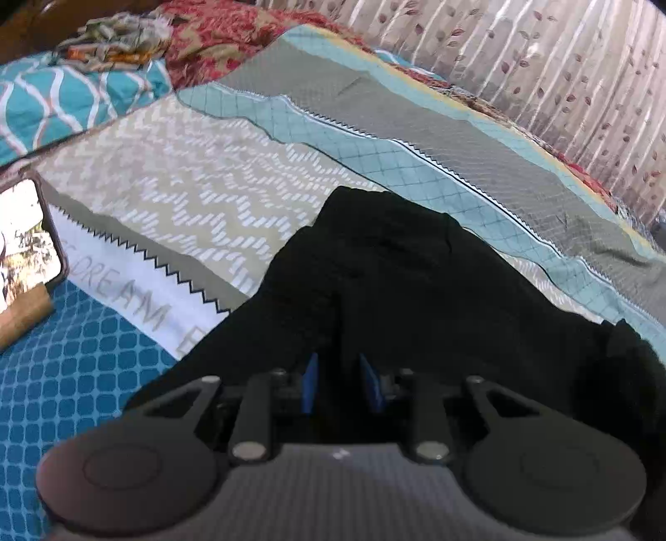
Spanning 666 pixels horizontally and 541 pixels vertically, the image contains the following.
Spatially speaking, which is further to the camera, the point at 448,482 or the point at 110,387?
the point at 110,387

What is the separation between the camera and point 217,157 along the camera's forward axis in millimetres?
287

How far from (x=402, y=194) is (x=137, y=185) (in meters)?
0.286

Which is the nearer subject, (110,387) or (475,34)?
(110,387)

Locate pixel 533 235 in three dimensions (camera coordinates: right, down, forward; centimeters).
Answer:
(27.0, -6.7, 37.1)

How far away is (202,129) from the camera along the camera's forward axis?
326 millimetres

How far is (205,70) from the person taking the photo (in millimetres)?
396

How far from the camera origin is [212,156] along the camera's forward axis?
0.933 ft

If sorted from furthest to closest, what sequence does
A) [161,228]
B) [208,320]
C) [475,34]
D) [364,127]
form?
[475,34] > [364,127] > [161,228] > [208,320]

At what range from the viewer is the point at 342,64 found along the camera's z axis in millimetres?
478

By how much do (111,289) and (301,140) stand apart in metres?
0.298

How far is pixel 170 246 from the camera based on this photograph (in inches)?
6.99

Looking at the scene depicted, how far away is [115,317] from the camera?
130mm

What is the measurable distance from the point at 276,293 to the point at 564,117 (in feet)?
4.126

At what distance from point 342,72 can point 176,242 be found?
0.465 m

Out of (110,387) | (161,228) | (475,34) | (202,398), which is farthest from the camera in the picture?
(475,34)

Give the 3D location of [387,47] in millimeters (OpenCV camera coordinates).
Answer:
(161, -818, 837)

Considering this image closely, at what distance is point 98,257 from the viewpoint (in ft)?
0.494

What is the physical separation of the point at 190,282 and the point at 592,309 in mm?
486

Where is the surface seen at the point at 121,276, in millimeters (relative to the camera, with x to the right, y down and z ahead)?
(-127, -4, 147)

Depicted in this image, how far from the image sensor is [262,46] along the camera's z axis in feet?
1.481

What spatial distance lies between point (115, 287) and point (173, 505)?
145 mm

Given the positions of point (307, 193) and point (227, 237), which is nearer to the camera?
point (227, 237)
